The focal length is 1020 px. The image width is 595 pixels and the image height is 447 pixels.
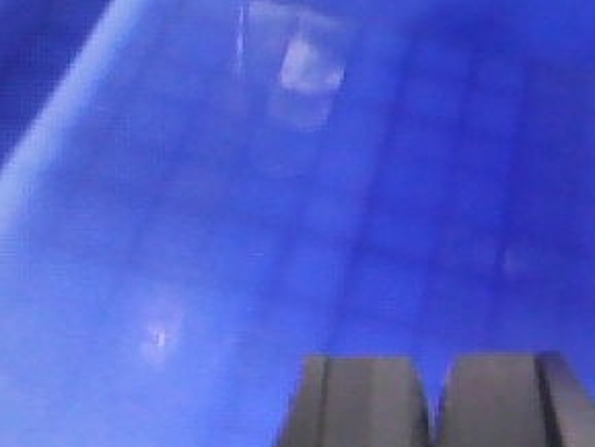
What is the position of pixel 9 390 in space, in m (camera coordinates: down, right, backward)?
(0.062, -0.107, -0.410)

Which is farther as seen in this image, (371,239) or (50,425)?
(371,239)

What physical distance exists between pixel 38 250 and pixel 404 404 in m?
0.368

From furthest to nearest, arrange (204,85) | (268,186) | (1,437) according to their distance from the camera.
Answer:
(204,85)
(268,186)
(1,437)

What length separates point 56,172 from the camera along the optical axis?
0.478 m

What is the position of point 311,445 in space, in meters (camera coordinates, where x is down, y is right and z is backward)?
(0.021, 0.002, -0.098)

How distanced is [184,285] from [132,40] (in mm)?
157

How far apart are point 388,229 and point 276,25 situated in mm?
148

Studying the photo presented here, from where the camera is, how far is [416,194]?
0.485m

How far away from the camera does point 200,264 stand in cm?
45.2

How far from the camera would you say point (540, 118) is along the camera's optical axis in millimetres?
523

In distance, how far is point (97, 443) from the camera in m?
0.398

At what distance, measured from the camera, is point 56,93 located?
0.508 meters

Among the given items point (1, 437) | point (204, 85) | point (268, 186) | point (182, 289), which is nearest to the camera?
point (1, 437)

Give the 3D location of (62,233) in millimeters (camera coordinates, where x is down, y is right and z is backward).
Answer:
(4, -100, -457)

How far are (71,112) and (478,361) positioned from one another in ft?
1.361

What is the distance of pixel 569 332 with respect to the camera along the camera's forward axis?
442mm

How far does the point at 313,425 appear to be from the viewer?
10.1 cm

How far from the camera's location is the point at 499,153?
506 mm

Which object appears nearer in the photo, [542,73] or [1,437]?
[1,437]

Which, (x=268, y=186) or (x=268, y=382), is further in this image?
(x=268, y=186)

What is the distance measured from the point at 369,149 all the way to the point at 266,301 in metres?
0.103

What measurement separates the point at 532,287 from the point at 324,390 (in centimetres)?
36.4
